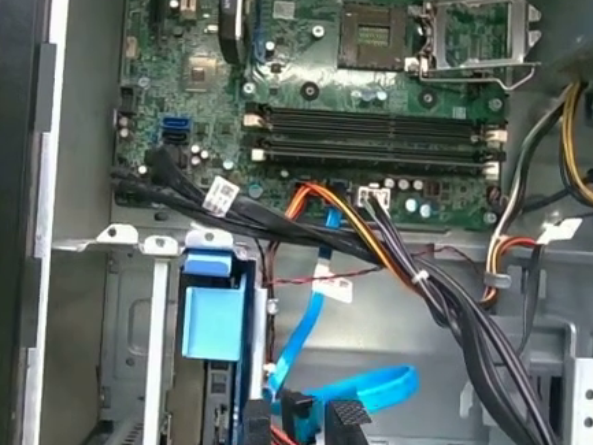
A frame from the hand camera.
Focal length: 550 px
Tell me how far into the scene the spot at pixel (x=26, y=271) sits, measured from the camera. Report lengths in centimeters. Leave out the unit.

18.3

Need the closer of the spot at pixel (x=197, y=44) and the spot at pixel (x=395, y=259) to the camera.

spot at pixel (x=395, y=259)

From where the camera sits, does the spot at pixel (x=275, y=262) lie nearer than the spot at pixel (x=532, y=404)? Yes or no?

no

is the spot at pixel (x=130, y=140) further away than 57 cm from cam
Yes or no?

no

In this photo, does the spot at pixel (x=541, y=84) lie less than 70 cm from the point the shot was taken from? Yes or no?

yes

